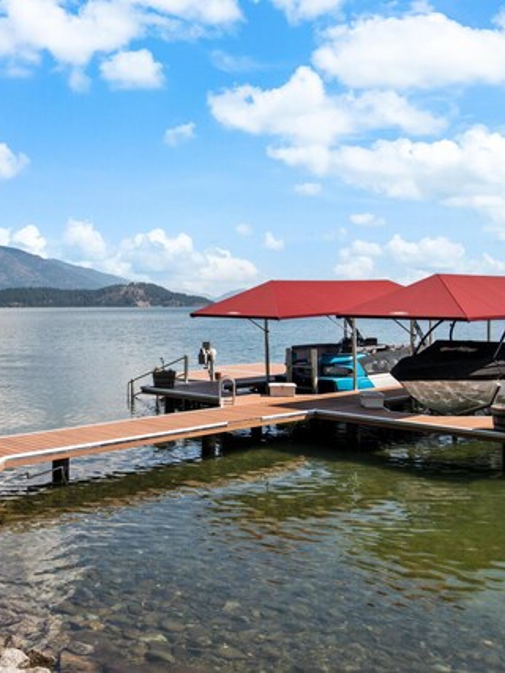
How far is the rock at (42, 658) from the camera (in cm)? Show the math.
Edges: (27, 657), (57, 661)
True size: about 31.6 cm
Apparent size = sqrt((57 - 27)^2 + (661 - 657)^2) = 30 px
Focal length: about 740 px
Distance = focal length * true size / apparent size = 740 * 31.6 / 30 = 779.5 cm
